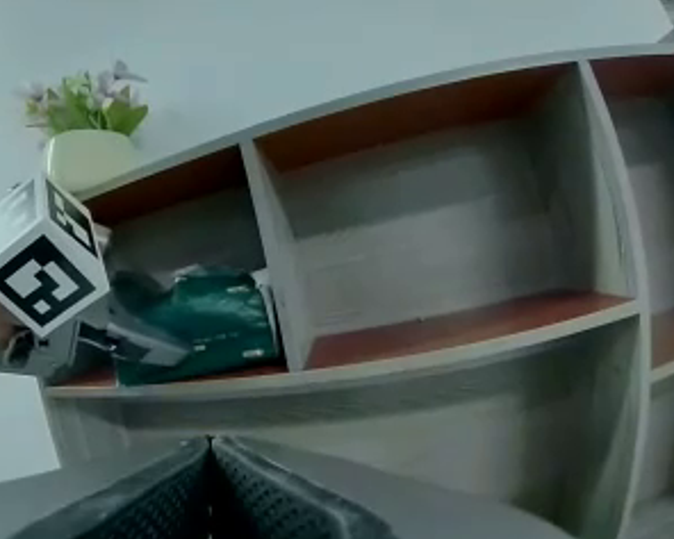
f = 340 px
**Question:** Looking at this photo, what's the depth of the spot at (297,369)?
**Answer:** Estimated at 28.6 centimetres.

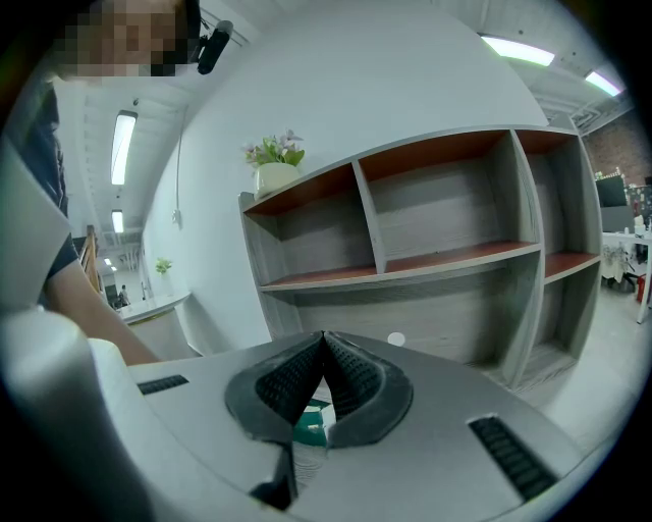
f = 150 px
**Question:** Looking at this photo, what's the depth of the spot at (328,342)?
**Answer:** Estimated at 9.7 centimetres.

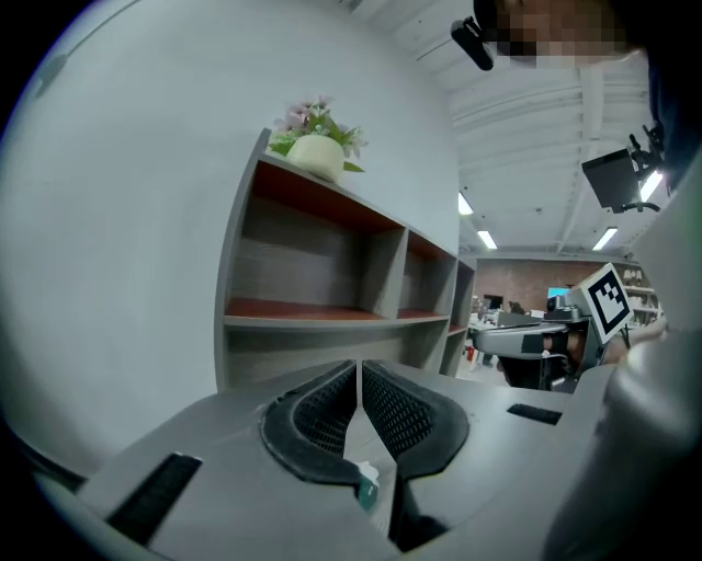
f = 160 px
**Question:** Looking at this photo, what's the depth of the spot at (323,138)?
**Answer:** Estimated at 21.4 centimetres.

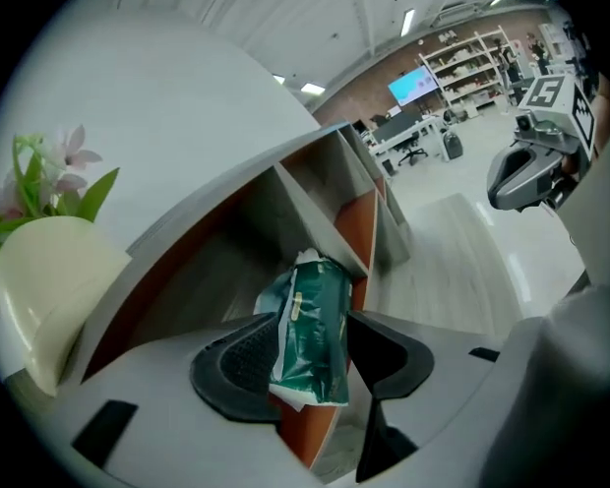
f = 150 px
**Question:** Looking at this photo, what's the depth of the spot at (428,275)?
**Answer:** Estimated at 43.4 centimetres.

